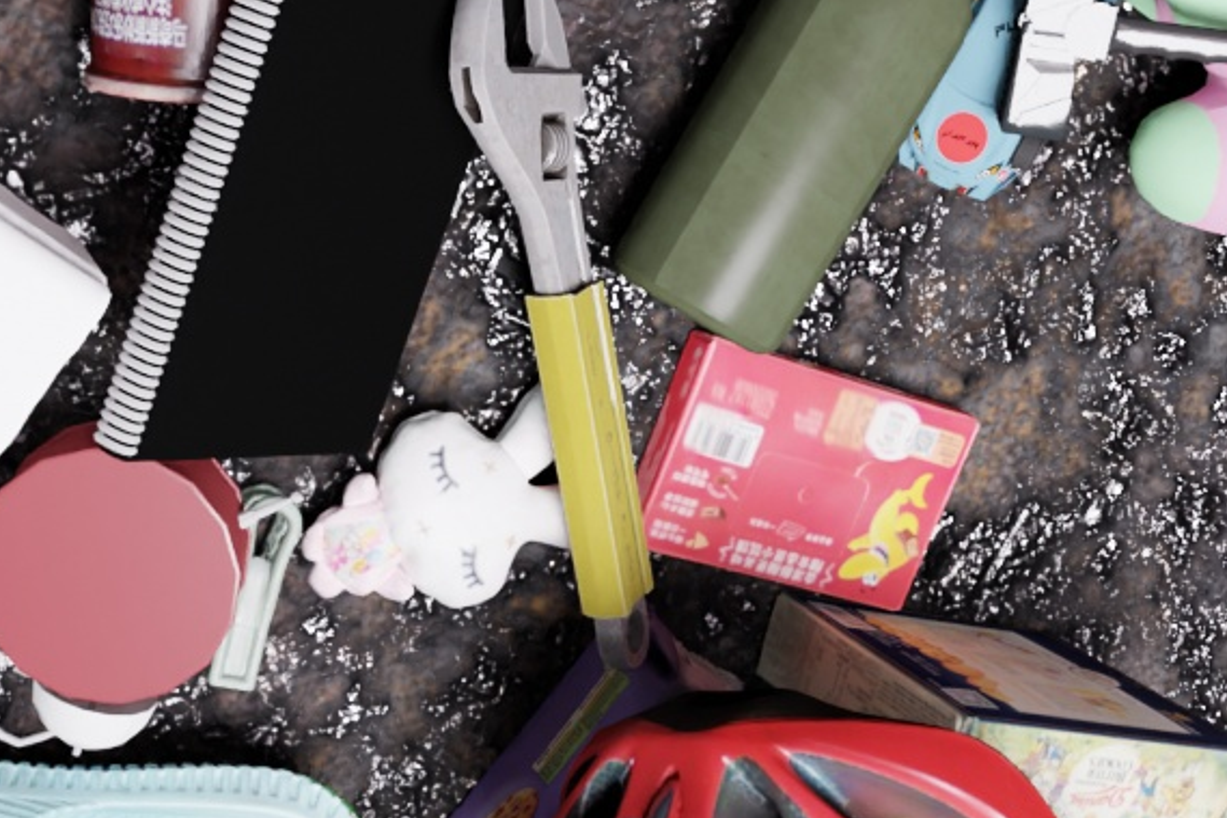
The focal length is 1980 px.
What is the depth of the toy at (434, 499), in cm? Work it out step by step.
Edges: (301, 541), (567, 541)
Real size ≈ 10.1 cm
Size in pixels = 567 - 301 = 266 px
Depth = focal length × real size / size in pixels = 1980 × 10.1 / 266 = 75.2 cm
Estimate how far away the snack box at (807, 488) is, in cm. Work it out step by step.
Edges: (650, 434), (939, 521)
Real size ≈ 12.3 cm
Size in pixels = √((939 - 650)² + (521 - 434)²) = 302 px
Depth = focal length × real size / size in pixels = 1980 × 12.3 / 302 = 80.6 cm
